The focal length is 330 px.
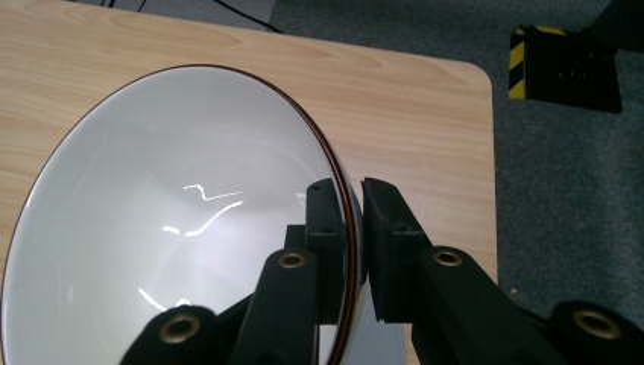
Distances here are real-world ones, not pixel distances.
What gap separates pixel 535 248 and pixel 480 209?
2.755ft

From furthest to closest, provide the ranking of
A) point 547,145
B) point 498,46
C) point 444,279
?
1. point 498,46
2. point 547,145
3. point 444,279

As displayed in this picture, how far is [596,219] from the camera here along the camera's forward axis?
979 mm

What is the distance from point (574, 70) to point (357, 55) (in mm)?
1189

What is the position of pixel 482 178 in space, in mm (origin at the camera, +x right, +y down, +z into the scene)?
(140, -3, 287)

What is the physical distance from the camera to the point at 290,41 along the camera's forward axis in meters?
0.33

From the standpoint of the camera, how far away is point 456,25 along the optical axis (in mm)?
1193

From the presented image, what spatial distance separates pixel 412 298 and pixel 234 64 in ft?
0.99

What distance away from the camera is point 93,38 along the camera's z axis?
12.92 inches

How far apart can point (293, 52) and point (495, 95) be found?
1.01 metres

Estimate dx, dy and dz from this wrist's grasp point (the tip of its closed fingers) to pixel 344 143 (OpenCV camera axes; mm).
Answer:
(11, -41, 183)

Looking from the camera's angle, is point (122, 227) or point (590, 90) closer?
point (122, 227)

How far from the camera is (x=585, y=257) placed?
93.9 centimetres

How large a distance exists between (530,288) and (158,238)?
1027mm

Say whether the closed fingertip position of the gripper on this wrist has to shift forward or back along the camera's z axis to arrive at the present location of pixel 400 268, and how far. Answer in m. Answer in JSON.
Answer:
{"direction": "back", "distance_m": 0.039}

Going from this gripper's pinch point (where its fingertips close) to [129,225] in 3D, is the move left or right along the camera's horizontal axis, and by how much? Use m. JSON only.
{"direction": "left", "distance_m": 0.102}

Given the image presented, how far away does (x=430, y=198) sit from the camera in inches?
10.93

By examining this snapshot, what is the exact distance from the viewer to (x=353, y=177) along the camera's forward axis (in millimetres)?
282

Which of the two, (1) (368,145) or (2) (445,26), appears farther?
(2) (445,26)

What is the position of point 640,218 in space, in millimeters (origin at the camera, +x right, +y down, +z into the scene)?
(957, 108, 986)

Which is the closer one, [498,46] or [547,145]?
[547,145]

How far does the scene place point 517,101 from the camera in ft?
3.64

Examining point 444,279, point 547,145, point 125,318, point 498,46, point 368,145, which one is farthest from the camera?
point 498,46

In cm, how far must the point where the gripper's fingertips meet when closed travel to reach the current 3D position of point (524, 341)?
7.0

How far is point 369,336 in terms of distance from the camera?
0.23 metres

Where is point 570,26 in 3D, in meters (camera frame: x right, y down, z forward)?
(0.925, -0.578, 1.218)

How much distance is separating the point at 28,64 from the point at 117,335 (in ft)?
1.04
